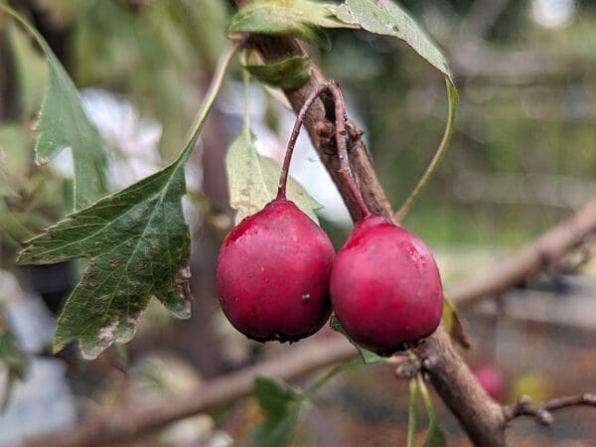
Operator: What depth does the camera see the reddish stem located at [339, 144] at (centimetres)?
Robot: 14.6
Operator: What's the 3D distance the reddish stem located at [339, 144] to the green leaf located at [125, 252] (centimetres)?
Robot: 3.5
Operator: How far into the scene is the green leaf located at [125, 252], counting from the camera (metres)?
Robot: 0.160
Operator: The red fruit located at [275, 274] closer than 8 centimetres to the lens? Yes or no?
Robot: No
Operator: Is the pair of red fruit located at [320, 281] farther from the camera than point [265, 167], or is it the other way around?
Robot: point [265, 167]
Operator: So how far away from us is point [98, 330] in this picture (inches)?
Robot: 6.3
